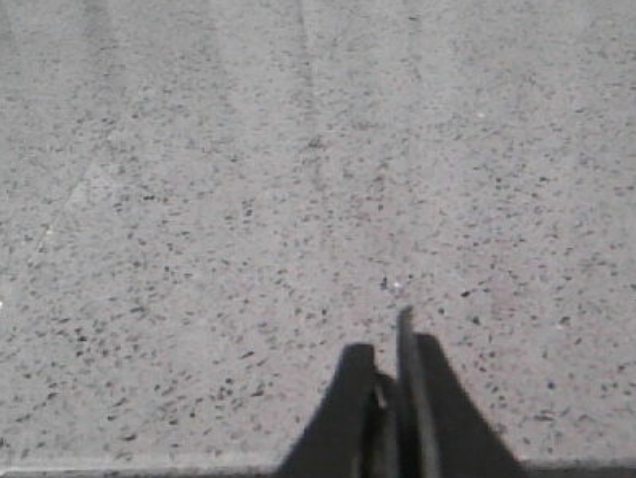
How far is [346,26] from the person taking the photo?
0.402 metres

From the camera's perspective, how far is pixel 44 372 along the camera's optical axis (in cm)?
21.9

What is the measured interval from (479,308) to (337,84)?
158 millimetres

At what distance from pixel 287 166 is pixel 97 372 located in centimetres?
10.8

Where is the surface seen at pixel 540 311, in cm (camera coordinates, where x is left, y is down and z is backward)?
(-6.1, 2.0, -21.7)

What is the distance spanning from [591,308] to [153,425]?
11.8 cm

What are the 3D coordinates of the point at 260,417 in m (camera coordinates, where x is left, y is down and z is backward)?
(0.014, 0.043, -0.198)

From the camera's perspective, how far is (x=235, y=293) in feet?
0.776

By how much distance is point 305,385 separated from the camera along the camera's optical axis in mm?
205

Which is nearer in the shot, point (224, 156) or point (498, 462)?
point (498, 462)

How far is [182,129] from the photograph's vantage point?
0.324m

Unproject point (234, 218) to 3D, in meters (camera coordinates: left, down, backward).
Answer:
(0.028, -0.007, -0.269)

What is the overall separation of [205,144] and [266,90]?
0.162 feet

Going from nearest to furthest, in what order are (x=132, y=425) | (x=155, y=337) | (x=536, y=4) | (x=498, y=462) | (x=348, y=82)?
(x=498, y=462)
(x=132, y=425)
(x=155, y=337)
(x=348, y=82)
(x=536, y=4)

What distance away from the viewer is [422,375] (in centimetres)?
10.0

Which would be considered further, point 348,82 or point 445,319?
point 348,82

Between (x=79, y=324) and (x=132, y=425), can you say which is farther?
(x=79, y=324)

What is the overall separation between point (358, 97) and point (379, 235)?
0.101 metres

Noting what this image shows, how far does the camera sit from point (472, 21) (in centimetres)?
39.4

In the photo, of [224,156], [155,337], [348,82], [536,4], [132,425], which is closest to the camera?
[132,425]

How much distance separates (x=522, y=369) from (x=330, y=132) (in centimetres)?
14.2

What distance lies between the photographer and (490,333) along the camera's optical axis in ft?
0.694

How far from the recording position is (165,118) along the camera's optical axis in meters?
0.334
